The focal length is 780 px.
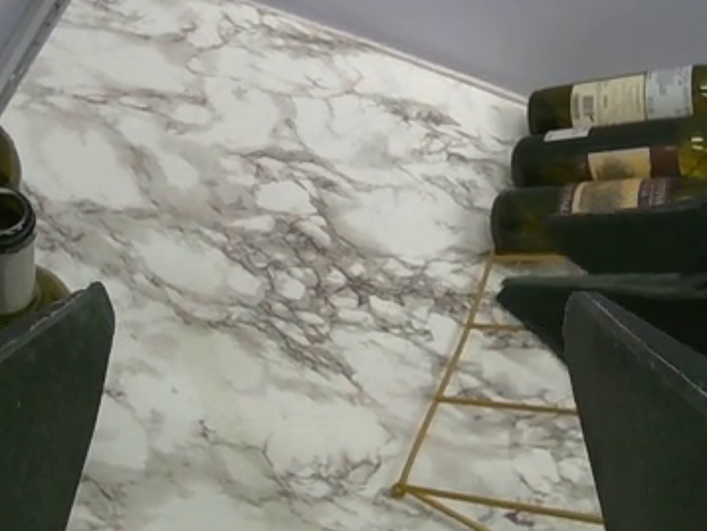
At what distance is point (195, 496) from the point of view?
58.4 centimetres

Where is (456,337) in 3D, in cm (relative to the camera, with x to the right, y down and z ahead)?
(9.6, 6.6, 72.8)

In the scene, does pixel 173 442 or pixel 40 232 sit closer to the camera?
pixel 173 442

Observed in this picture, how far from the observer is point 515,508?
0.661 m

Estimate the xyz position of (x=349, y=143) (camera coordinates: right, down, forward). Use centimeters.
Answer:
(-0.4, -12.8, 80.8)

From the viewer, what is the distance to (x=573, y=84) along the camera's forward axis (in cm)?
84.3

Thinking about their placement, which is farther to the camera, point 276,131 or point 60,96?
point 276,131

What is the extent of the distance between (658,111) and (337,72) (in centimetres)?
34.5

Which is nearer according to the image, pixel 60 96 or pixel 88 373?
pixel 88 373

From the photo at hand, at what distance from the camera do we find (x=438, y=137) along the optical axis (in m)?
0.856

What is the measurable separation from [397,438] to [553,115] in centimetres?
40.3

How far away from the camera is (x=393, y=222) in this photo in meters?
0.773

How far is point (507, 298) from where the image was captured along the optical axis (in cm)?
32.4

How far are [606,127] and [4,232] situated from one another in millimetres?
617

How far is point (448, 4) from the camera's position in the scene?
854 mm

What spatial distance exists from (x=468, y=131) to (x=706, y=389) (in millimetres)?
803

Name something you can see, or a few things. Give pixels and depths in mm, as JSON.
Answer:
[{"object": "rack", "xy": [496, 405], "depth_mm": 704}]

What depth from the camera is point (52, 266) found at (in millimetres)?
637
